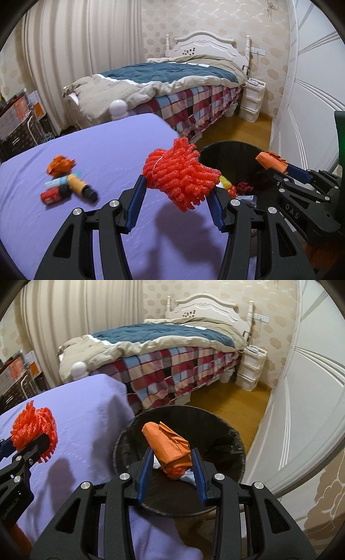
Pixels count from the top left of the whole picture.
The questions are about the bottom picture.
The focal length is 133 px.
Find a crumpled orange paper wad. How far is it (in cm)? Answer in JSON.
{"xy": [170, 445], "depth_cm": 11.3}
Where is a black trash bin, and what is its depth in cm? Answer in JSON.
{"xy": [129, 431], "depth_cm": 28.6}
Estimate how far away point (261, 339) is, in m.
1.264
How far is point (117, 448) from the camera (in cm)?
25.0
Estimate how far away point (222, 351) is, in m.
1.036
